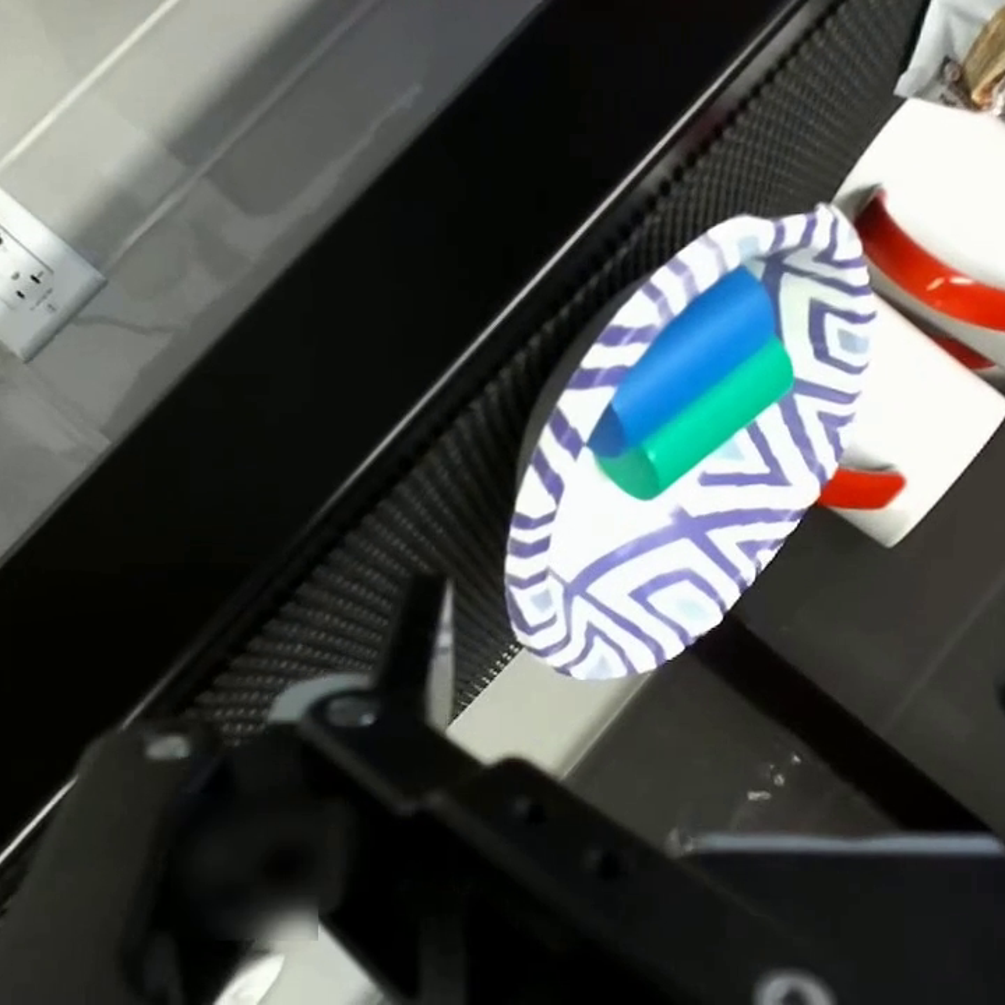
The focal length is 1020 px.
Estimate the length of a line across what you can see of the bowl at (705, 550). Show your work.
Actual span ≈ 14.4 cm
Edge pixels: (532, 653), (850, 222)
Span in pixels = √((850 − 532)² + (653 − 222)²) = 536 px
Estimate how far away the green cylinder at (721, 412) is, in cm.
30.7
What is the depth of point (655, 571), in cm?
33.6
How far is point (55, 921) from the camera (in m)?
0.084
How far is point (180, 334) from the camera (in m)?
0.610
